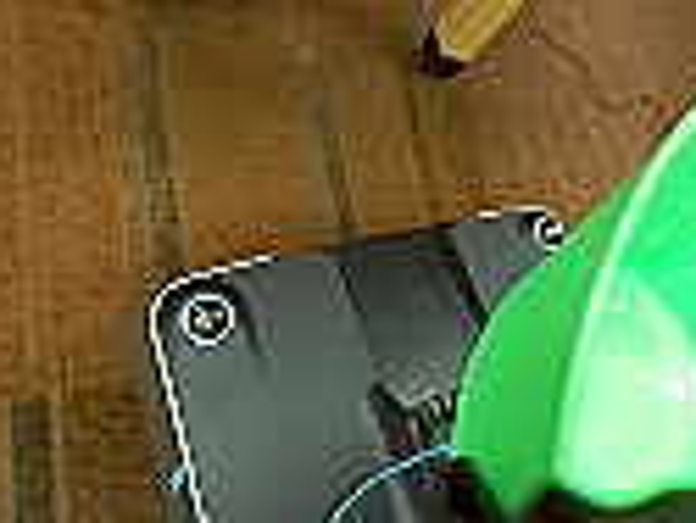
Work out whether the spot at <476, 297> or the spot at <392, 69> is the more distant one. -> the spot at <392, 69>
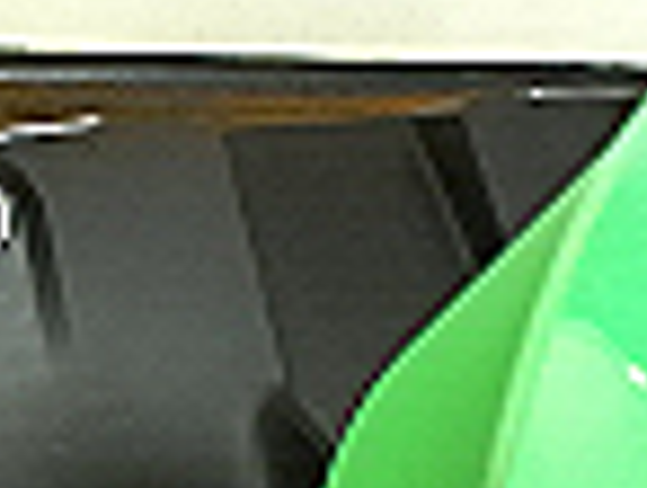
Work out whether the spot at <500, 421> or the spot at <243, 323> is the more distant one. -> the spot at <243, 323>
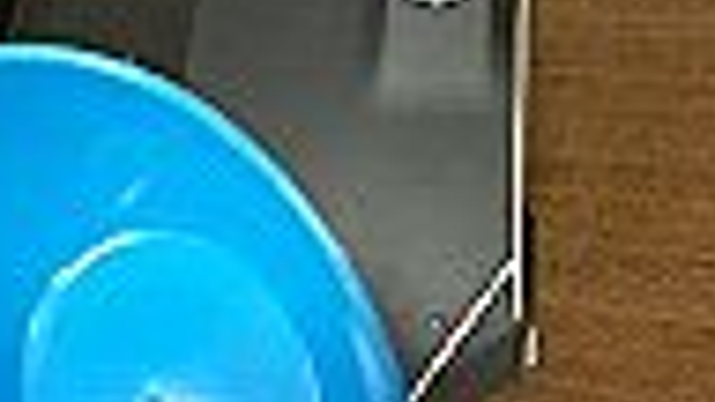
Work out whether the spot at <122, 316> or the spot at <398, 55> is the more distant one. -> the spot at <398, 55>
